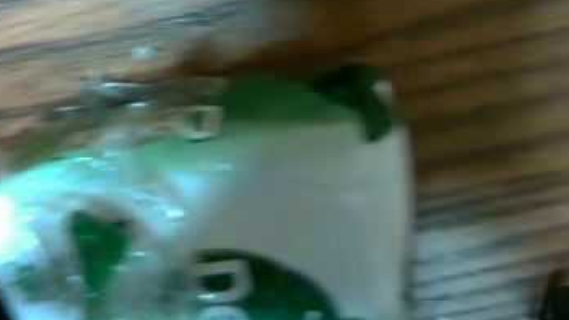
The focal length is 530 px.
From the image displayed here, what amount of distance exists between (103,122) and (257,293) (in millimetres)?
28

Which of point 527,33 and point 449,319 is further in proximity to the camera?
point 449,319

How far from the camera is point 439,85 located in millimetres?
79

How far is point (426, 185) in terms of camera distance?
0.288 feet

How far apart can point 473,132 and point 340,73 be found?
25 mm

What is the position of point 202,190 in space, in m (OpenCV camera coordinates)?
(-0.009, 0.003, 0.059)

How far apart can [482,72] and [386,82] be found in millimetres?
14

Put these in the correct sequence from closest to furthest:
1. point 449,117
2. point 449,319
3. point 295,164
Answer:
point 295,164 < point 449,117 < point 449,319

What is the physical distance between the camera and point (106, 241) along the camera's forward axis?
0.062 meters

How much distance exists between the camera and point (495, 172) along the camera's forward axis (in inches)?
3.39

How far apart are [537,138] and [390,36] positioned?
0.029 meters

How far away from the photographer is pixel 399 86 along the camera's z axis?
7.9cm

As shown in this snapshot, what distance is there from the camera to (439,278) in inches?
3.83

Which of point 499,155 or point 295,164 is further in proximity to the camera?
point 499,155

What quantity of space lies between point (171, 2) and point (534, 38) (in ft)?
0.172

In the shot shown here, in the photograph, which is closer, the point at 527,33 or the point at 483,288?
the point at 527,33

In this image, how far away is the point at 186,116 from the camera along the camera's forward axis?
2.45 inches

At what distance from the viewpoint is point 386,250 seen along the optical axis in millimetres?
63

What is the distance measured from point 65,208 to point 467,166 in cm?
6.0

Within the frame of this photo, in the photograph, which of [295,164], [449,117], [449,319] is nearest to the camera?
[295,164]

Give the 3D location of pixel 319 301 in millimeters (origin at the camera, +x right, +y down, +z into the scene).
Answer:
(4, 17, 64)

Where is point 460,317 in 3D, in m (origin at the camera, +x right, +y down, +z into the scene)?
(0.033, 0.030, 0.102)

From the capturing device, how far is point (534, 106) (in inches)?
3.15
